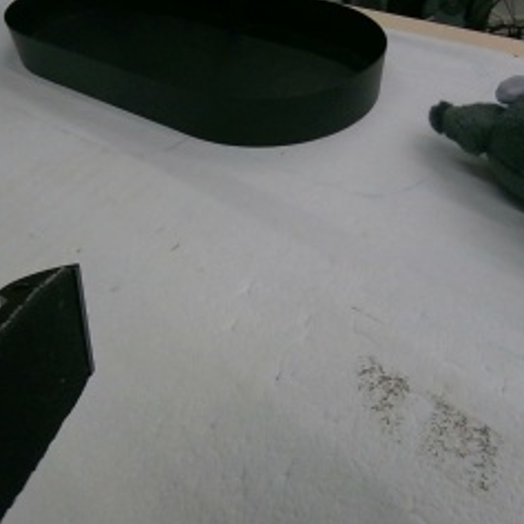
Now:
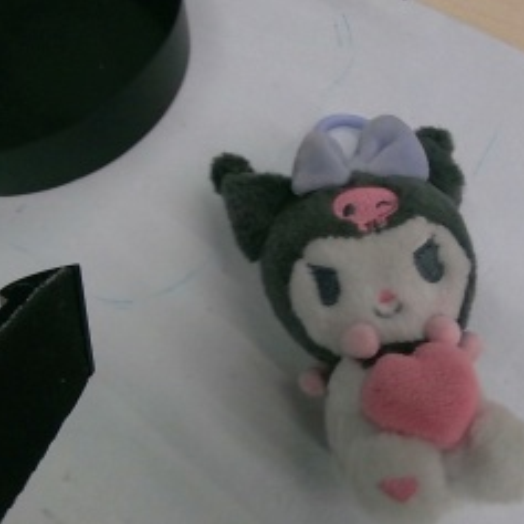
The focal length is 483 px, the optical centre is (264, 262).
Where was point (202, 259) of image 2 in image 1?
[426, 174]
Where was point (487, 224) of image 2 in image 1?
out of view
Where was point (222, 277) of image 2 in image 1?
[445, 183]
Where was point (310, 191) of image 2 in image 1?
[522, 94]
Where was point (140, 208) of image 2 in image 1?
[370, 151]
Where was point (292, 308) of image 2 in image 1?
out of view
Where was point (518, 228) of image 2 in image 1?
out of view
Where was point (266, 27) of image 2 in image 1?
[425, 71]
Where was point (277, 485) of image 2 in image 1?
out of view
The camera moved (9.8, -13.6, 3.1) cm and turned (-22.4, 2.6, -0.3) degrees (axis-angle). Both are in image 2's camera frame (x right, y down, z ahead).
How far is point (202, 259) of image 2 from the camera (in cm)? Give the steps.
Same point in image 1: (426, 174)
Lens distortion: small
Without the rotation = (426, 174) rotated by (22.4, -2.6, 0.3) degrees = (428, -44)
Disparity in y = -44 - 259 = -303 px
Pixels from centre = -44 - 262 = -306 px
Depth = (focal length * move down - pixels from centre * move ahead) / disparity = (483 * (-13.6) - (-306) * 3.1) / (-303) = (-6568.8 - (-948.6)) / (-303) = -5620.2 / (-303) = 18.5 cm
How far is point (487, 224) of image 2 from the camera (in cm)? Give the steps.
Same point in image 1: out of view, so can't triangulate
Depth: about 19.1 cm
